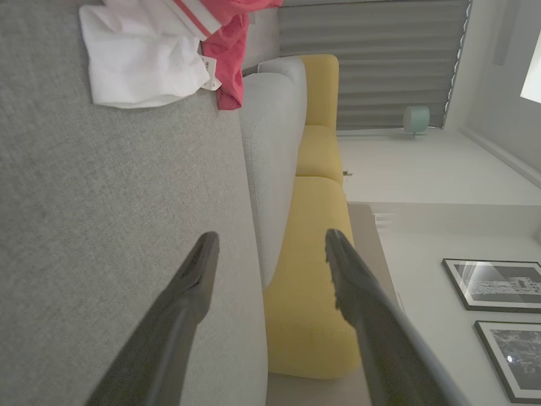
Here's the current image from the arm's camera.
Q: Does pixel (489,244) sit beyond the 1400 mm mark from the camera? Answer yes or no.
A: yes
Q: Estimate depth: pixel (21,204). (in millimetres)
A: 102 mm
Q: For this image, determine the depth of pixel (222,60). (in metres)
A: 0.264 m
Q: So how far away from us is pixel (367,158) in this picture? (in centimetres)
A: 284.8 cm
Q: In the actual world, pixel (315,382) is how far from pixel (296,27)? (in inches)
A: 140.6 in
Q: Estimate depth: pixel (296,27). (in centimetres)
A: 328.1 cm
